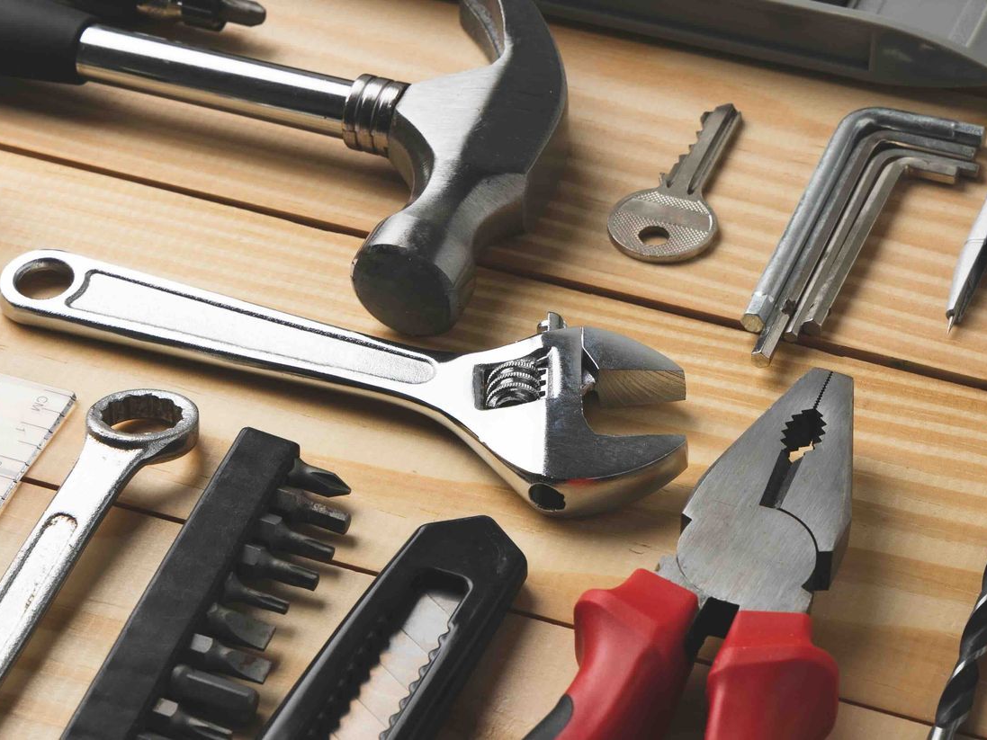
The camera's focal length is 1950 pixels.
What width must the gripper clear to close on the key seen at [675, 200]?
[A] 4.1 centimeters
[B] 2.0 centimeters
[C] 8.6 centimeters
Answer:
[B] 2.0 centimeters
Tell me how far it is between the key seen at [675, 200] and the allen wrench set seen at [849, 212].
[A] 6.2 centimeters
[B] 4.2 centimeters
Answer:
[B] 4.2 centimeters
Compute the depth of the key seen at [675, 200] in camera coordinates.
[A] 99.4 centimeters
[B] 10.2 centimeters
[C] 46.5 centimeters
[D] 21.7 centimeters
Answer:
[C] 46.5 centimeters
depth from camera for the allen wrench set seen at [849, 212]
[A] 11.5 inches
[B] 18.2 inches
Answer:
[B] 18.2 inches
